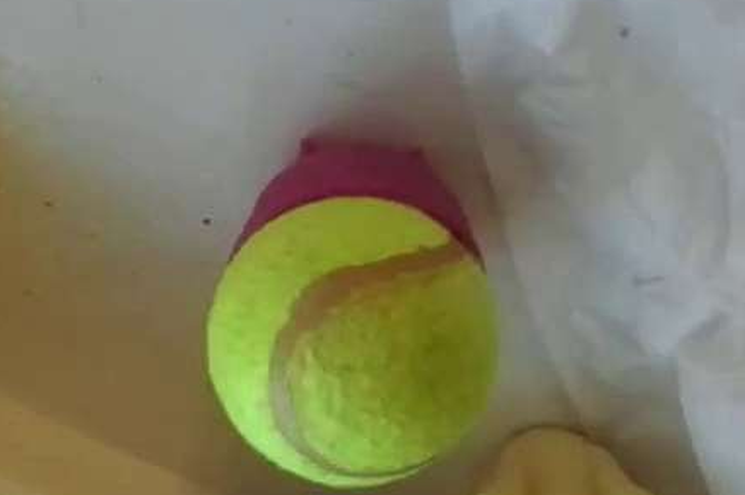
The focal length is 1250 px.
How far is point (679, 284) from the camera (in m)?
0.30
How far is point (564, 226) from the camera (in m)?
0.32
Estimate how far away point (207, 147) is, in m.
0.30
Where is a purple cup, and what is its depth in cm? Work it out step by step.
Location: (357, 169)
Opposite edges: (259, 196), (454, 193)
Span in the image = √((454 - 259)² + (196 - 193)²) = 195 px
Real span ≈ 4.4 cm
Distance = focal length · real span / span in the image = 1250 · 4.4 / 195 = 28.2 cm
